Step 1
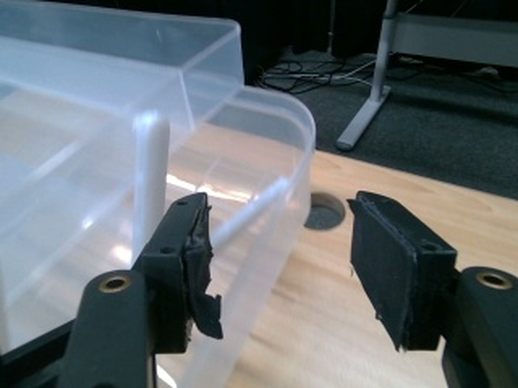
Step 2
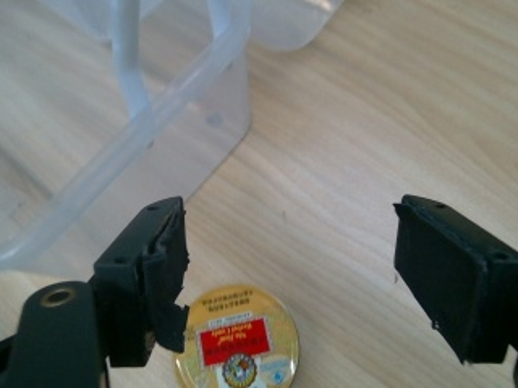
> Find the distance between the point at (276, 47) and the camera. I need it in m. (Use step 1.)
1.92
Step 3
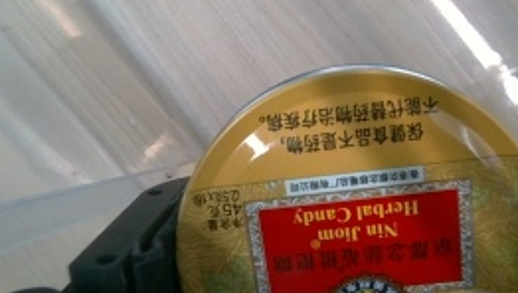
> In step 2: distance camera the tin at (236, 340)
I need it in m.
0.19
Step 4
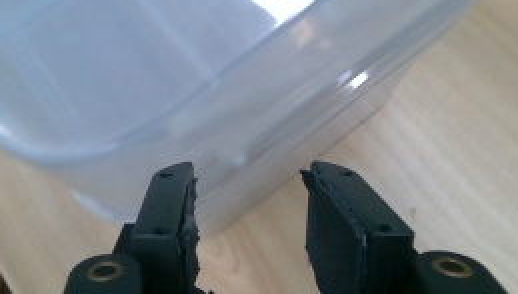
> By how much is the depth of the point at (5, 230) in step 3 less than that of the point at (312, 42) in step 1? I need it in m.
1.80
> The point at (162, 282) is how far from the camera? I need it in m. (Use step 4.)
0.07
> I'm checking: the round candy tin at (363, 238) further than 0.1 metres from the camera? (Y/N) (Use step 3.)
N
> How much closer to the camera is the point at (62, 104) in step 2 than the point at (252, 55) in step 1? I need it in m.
1.43
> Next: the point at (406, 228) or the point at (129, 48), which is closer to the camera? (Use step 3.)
point at (406, 228)
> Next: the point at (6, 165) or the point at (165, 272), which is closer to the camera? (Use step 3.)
point at (165, 272)
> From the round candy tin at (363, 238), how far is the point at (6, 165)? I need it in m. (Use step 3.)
0.14
